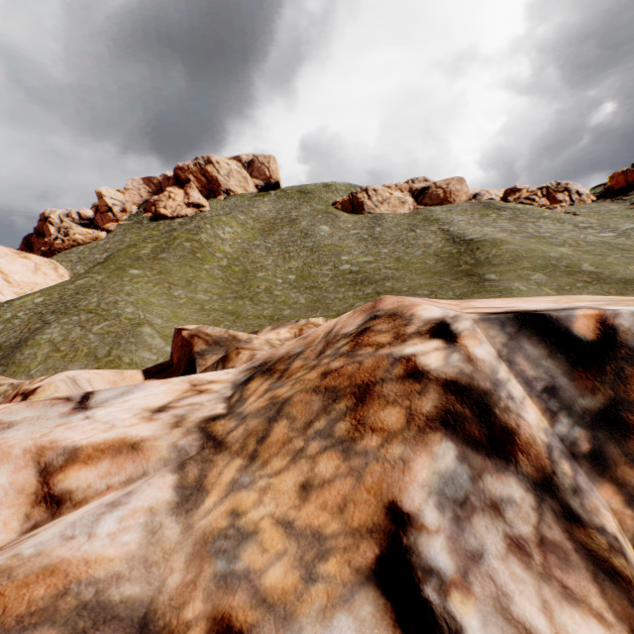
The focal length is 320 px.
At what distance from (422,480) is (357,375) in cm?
123

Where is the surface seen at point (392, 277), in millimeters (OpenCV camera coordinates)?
(6578, -3396, 27516)

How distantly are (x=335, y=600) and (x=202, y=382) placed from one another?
3.60 m

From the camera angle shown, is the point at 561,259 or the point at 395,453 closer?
the point at 395,453

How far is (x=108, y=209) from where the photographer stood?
71.9 metres

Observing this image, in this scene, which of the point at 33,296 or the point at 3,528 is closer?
the point at 3,528

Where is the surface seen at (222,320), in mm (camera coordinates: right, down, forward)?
(-7032, 258, 23562)

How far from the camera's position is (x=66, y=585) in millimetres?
2178

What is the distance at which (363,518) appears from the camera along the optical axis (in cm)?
211

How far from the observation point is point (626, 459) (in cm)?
266

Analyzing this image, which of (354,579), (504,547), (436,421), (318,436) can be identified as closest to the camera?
(354,579)

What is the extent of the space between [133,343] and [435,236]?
32.6m

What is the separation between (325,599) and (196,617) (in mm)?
877

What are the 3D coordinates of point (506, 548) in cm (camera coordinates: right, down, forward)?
(120, 146, 201)

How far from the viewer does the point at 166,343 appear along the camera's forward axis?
18.9 metres

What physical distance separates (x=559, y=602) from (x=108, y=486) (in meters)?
3.72

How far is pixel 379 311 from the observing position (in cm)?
442

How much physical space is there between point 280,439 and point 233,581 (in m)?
1.11

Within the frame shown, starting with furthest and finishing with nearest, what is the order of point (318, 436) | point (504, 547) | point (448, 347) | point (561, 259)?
point (561, 259) > point (448, 347) > point (318, 436) > point (504, 547)

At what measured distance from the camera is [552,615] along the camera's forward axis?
173cm

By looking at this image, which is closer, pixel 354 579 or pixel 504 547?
pixel 354 579

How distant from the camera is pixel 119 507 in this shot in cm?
266

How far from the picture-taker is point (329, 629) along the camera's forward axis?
1.69 m
